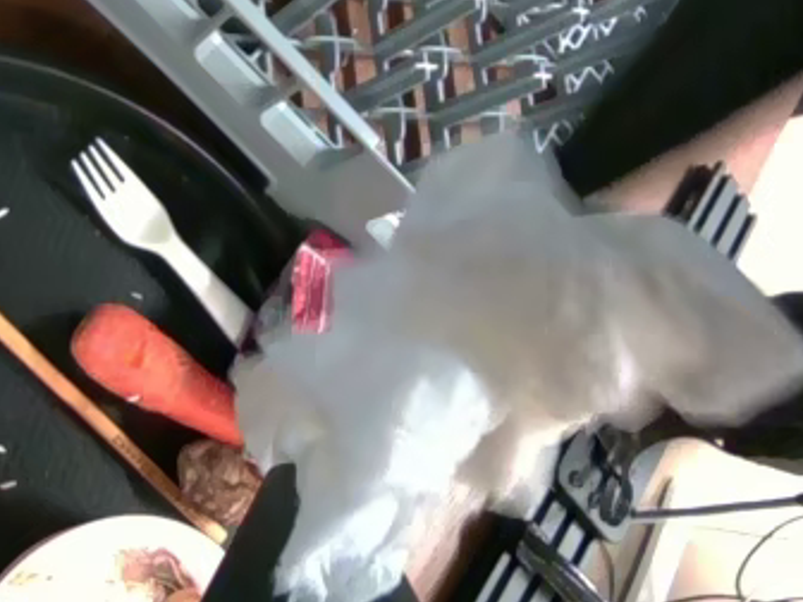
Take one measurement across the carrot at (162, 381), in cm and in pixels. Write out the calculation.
Real span ≈ 2.9 cm
Edges: (143, 407), (185, 352)
Apparent span = √((185 − 143)² + (407 − 352)²) = 69 px
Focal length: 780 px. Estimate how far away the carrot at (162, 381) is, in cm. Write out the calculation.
Depth = focal length × real span ÷ apparent span = 780 × 2.9 ÷ 69 = 32.8 cm
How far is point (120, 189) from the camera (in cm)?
35.7
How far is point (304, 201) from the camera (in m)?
0.372
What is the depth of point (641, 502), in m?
0.471
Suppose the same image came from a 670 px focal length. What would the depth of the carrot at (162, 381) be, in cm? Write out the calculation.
Depth = focal length × real span ÷ apparent span = 670 × 2.9 ÷ 69 = 28.2 cm
